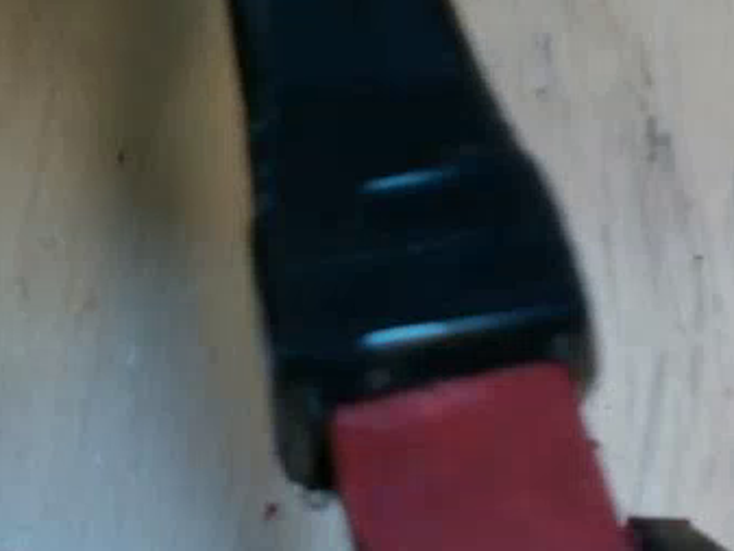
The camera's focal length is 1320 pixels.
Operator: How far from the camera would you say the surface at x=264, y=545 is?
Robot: 293 millimeters
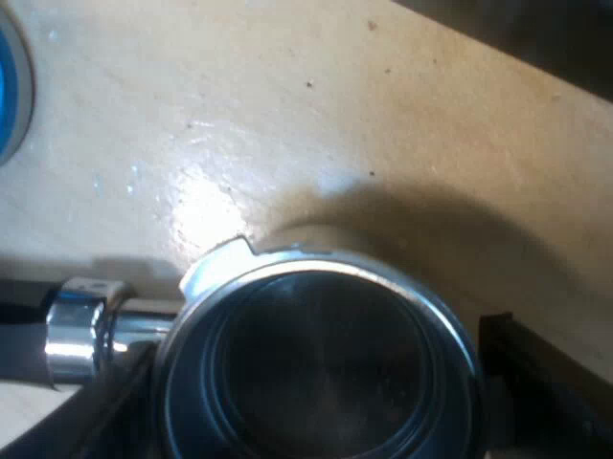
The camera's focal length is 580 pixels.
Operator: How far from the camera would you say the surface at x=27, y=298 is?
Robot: 128 millimeters
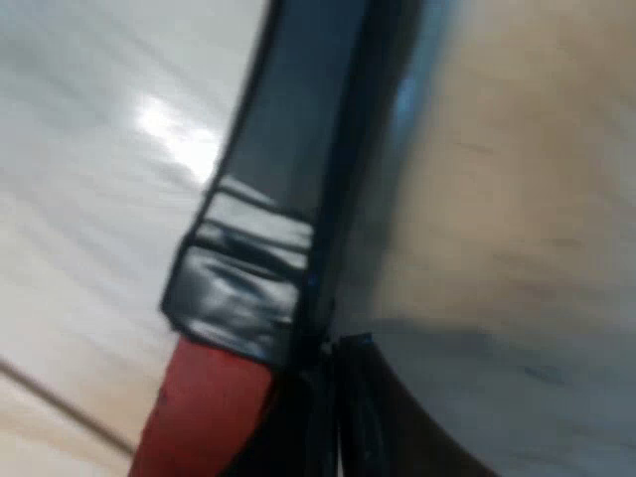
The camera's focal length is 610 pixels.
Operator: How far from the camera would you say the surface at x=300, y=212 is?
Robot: 100 millimeters
